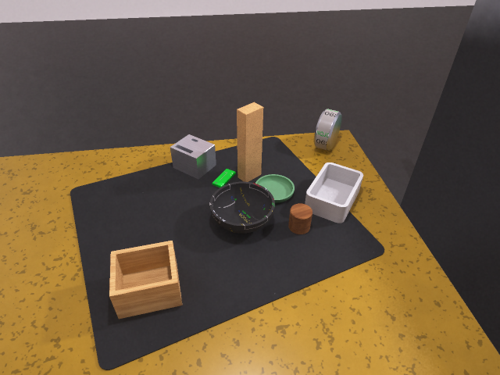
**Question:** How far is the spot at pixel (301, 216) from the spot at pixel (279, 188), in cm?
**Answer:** 11.8 cm

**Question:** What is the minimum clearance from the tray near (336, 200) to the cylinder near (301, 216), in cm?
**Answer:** 2.3 cm

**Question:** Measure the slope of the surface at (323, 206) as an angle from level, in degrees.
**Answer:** 90°

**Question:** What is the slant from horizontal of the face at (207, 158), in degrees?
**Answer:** 90°

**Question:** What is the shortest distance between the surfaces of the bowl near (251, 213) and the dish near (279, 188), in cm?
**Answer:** 1.3 cm

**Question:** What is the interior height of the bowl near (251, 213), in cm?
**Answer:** 4.1 cm

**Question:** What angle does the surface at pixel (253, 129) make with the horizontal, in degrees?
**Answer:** 90°

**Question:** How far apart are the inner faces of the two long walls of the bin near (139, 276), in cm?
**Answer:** 6.1 cm

